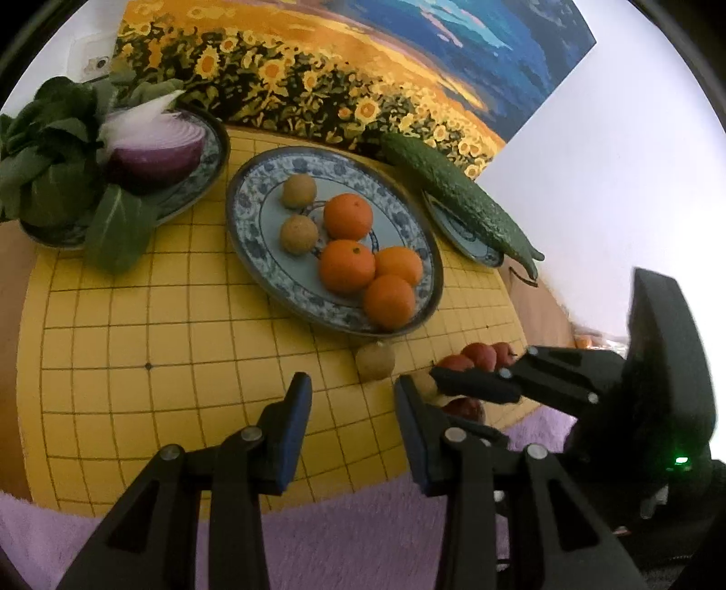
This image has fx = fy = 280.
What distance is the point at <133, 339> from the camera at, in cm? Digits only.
10.8
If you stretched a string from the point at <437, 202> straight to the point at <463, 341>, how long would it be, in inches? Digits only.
7.0
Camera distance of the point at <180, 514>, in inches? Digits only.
1.8
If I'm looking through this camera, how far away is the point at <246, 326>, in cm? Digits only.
14.4
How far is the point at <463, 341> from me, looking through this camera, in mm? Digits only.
230
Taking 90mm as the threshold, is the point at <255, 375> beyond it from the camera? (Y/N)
Y
